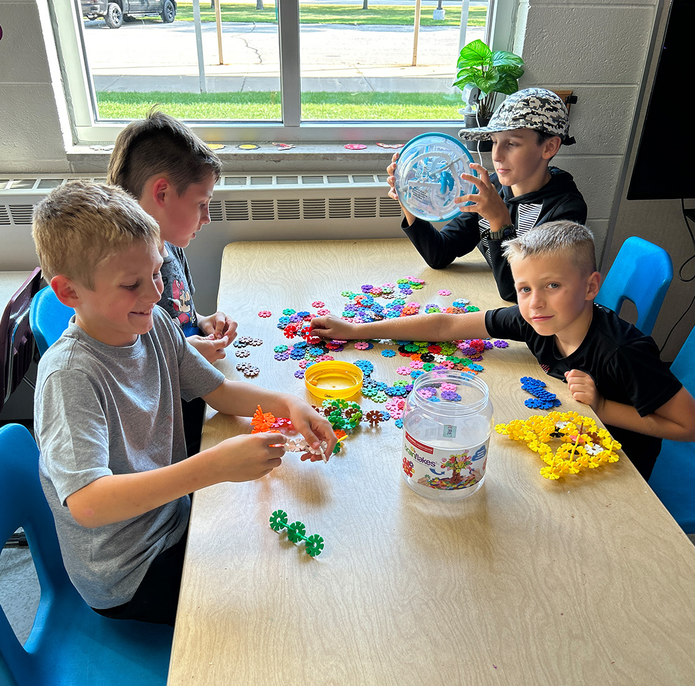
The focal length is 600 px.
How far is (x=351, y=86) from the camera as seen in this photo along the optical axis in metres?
2.66

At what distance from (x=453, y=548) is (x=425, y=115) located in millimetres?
2267

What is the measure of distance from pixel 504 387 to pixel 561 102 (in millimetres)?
1110

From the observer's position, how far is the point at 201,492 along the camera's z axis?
3.37ft

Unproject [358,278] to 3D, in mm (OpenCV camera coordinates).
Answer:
(35, -206, 1939)

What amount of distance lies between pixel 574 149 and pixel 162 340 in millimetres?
1966

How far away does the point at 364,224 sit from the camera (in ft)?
7.81

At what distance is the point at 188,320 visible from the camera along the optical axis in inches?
63.6

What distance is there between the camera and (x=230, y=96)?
262cm

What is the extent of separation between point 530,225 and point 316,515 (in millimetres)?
1327

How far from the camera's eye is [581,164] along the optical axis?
8.22 feet

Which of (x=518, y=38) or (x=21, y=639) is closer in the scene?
(x=21, y=639)

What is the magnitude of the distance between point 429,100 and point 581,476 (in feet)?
6.94

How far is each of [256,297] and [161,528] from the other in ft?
2.75

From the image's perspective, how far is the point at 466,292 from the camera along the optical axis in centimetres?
184

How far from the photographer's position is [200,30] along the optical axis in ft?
8.18

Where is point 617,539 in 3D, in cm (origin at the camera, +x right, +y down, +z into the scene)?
(42, 31, 94)

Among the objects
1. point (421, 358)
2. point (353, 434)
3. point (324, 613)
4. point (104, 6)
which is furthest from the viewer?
point (104, 6)

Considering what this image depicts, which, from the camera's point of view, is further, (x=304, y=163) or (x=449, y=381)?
(x=304, y=163)

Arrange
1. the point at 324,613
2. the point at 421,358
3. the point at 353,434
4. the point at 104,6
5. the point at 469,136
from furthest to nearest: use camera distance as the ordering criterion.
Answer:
1. the point at 104,6
2. the point at 469,136
3. the point at 421,358
4. the point at 353,434
5. the point at 324,613

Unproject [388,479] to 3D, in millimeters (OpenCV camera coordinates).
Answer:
(72, 240, 1062)

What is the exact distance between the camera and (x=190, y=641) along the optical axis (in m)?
0.77
